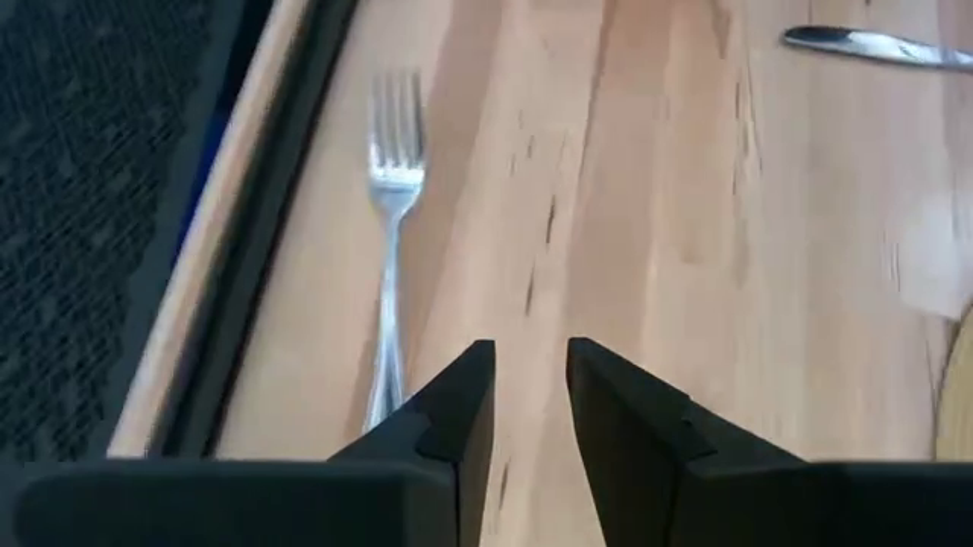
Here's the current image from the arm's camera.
Along the line the hand is pointing, how far ahead of the fingertips does the silver fork lie? Give it in m. Leave out the unit.
Answer: 0.166
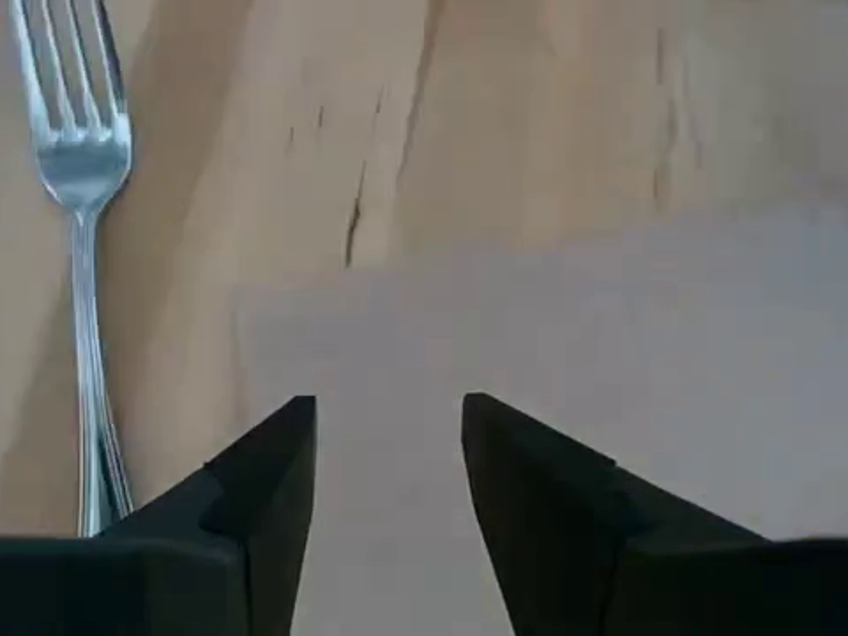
Along the line the hand is pointing, how far ahead of the fingertips does the silver fork lie? Give it in m. Leave out the unit.
Answer: 0.078
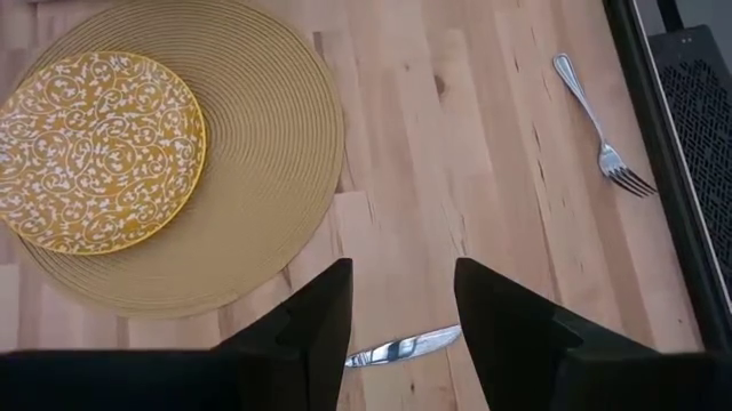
Along the line the hand is pointing, how far ahead of the fingertips does the silver fork lie? Give it in m. Leave out the unit.
Answer: 0.310
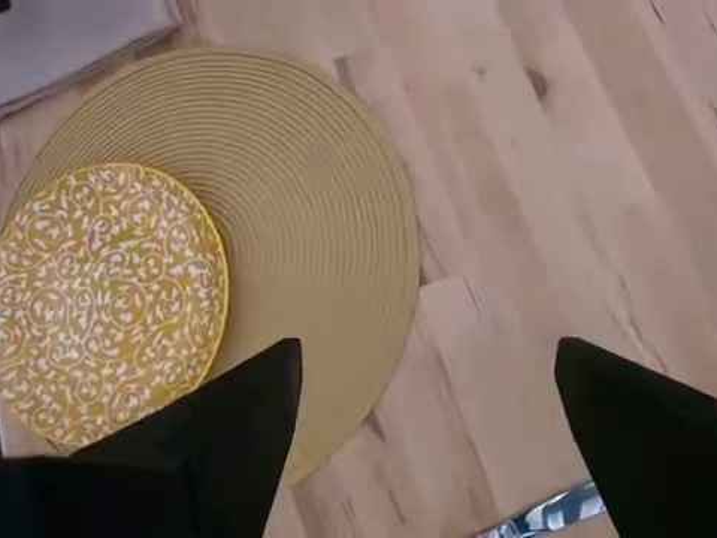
Along the line the hand is pointing, how far ahead of the fingertips does the silver knife near [577, 505] lie? Give it in m. Leave out the unit.
Answer: 0.141
